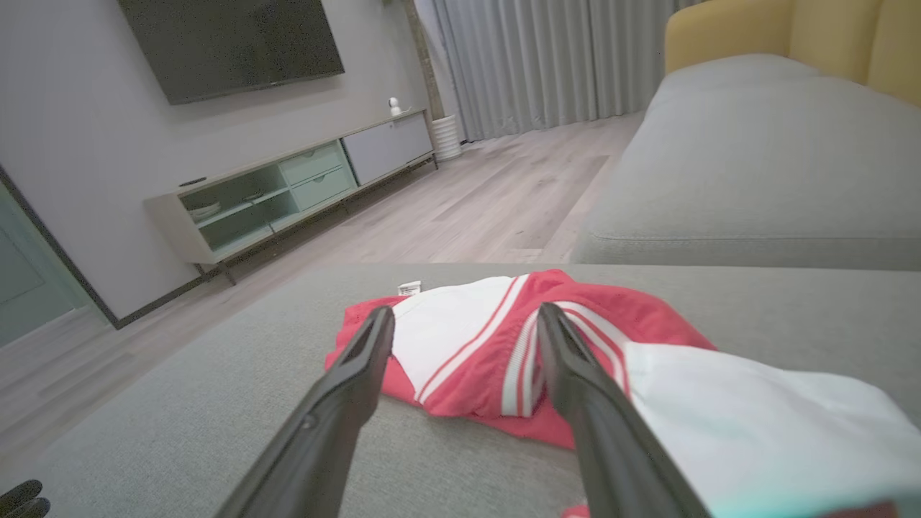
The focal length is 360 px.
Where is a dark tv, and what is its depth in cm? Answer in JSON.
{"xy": [231, 42], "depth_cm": 190.5}
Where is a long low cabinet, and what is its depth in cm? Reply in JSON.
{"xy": [287, 186], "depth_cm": 197.7}
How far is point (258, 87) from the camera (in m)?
2.059
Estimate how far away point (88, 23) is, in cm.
146.0
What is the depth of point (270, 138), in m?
2.203
